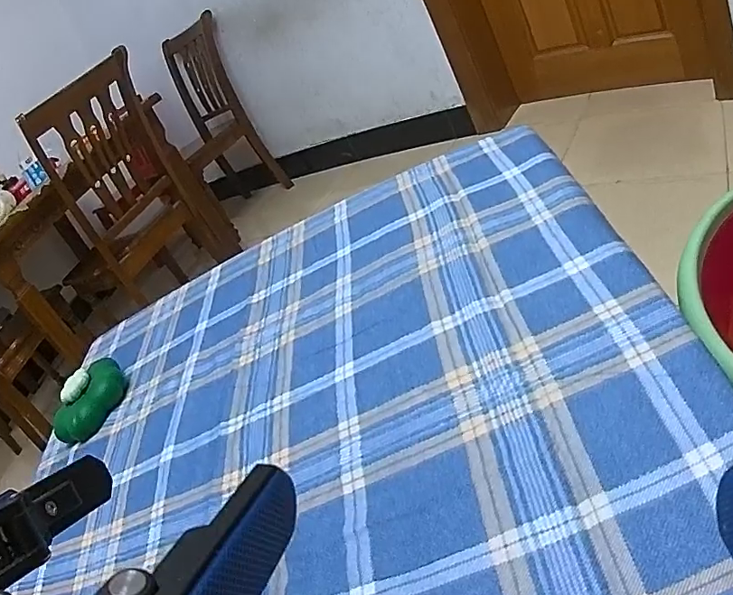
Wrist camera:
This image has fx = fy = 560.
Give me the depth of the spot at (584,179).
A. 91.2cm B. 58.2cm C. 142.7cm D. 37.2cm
C
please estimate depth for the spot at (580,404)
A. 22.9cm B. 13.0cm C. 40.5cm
A
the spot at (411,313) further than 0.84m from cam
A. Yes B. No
B
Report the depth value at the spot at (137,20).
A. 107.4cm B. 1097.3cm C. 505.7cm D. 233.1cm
D
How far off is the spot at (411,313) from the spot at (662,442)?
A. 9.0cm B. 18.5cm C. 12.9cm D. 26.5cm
B
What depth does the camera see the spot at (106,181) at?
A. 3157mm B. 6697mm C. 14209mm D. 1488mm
D
